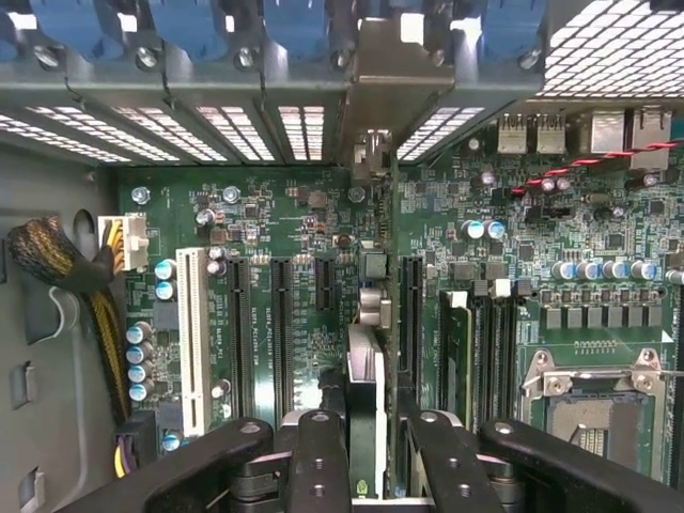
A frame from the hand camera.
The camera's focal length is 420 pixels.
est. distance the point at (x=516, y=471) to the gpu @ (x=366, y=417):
44 millimetres.
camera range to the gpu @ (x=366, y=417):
125 millimetres.
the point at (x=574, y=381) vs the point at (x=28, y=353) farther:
The point at (x=574, y=381).
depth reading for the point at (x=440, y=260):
204 millimetres.
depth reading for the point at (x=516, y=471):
96 millimetres.
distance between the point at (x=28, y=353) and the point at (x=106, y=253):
42 millimetres.
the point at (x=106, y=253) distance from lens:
156 millimetres.
